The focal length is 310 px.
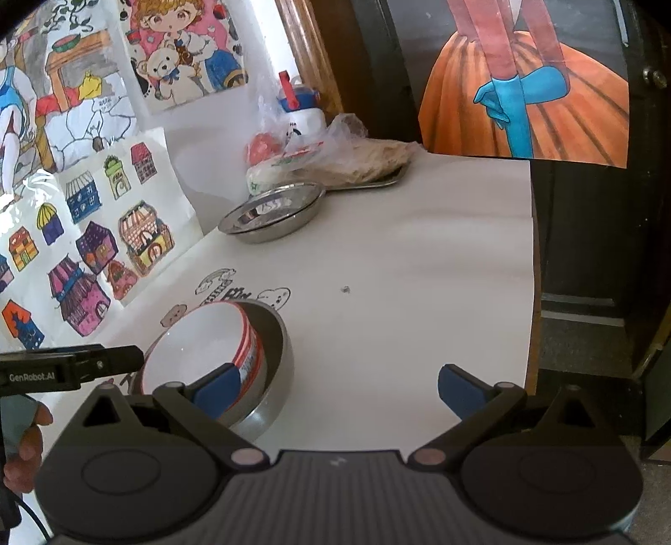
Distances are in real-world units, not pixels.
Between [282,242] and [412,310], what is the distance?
0.23 meters

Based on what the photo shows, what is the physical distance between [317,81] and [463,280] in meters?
0.56

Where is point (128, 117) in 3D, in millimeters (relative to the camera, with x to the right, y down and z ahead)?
(-330, -273, 347)

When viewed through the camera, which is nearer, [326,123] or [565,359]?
[326,123]

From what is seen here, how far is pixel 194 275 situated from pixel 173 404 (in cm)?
37.5

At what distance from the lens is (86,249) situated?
0.33 meters

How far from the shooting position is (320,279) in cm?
32.0

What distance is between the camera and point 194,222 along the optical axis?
0.49m

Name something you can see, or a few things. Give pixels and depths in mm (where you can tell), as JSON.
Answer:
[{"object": "steel bowl", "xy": [276, 356], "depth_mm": 180}, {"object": "table", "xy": [419, 273], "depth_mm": 285}, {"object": "steel plate", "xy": [273, 214]}, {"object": "white bowl", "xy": [196, 340], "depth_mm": 192}, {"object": "red-capped bottle", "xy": [302, 109], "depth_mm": 549}]

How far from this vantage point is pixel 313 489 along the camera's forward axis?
0.05 meters

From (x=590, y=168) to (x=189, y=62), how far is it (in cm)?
97.7

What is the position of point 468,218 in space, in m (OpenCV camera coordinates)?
(0.151, -0.085, 0.336)

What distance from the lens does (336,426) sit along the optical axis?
0.19 metres

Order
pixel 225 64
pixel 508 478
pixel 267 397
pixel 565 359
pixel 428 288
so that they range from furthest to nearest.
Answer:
pixel 565 359
pixel 225 64
pixel 428 288
pixel 267 397
pixel 508 478

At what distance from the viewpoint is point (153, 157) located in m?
0.41

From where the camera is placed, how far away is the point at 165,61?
36.6cm

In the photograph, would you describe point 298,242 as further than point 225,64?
No

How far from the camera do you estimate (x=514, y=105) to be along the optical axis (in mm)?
590
